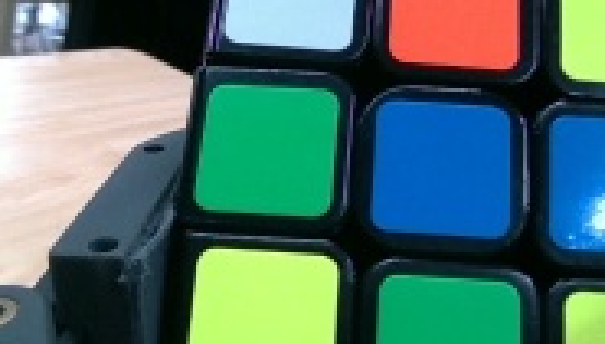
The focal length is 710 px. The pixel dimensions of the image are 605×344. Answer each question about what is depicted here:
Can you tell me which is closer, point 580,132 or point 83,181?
point 580,132

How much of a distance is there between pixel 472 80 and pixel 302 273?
32mm

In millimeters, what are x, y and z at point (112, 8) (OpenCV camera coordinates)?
(-403, -351, 1545)

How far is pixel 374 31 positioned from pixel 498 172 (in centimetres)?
2.4

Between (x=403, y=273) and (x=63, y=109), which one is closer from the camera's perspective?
(x=403, y=273)

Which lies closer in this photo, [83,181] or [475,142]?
[475,142]

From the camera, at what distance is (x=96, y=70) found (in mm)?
621

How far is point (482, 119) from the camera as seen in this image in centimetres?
8.7

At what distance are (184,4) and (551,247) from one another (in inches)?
58.47

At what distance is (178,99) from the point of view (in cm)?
61.4

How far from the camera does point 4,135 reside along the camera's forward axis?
0.467m

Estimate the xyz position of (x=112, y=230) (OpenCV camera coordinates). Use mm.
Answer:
(-21, 6, 79)

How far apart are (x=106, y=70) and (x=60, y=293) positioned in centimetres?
57.9

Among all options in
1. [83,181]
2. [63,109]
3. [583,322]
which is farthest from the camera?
[63,109]

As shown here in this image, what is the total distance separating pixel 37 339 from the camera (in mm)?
68

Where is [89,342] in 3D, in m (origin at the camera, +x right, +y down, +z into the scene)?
(-0.022, 0.018, 0.076)

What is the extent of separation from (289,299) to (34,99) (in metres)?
0.494

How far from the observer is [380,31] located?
90 mm

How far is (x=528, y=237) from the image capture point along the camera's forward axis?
8.5 cm

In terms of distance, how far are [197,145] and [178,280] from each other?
0.016 meters

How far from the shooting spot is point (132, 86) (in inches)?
24.11

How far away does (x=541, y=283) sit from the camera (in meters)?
0.085

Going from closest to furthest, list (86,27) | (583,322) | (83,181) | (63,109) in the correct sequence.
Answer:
1. (583,322)
2. (83,181)
3. (63,109)
4. (86,27)
